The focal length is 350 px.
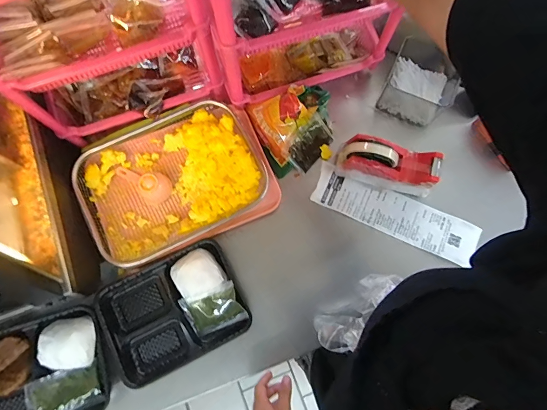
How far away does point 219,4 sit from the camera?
0.42m

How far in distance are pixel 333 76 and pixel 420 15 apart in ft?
1.28

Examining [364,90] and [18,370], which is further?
[364,90]

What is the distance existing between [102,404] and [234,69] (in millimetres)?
550

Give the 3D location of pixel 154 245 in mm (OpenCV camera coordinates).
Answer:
(-200, 68, 590)

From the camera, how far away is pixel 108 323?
1.847 ft

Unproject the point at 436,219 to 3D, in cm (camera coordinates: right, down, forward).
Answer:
(29.1, 2.5, 62.4)

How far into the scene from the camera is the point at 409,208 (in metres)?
0.63

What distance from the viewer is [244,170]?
0.59 m

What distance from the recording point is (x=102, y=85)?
2.044 feet

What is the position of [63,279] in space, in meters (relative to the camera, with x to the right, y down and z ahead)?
(-0.274, 0.098, 0.459)

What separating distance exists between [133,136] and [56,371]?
394 millimetres

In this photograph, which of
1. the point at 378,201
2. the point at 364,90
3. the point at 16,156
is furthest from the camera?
the point at 364,90

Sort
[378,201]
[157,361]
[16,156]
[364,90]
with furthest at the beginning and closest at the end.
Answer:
[364,90] → [378,201] → [157,361] → [16,156]

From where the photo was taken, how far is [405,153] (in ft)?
1.93

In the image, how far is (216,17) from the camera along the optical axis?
1.439 ft

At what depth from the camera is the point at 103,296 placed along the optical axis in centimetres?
55.7

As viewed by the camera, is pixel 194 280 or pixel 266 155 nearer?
pixel 194 280

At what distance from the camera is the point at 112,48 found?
53.1 cm

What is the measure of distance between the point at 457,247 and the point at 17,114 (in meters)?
0.73

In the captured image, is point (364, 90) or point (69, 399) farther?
point (364, 90)

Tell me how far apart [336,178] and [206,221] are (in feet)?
0.80

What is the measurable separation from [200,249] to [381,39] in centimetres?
48.5
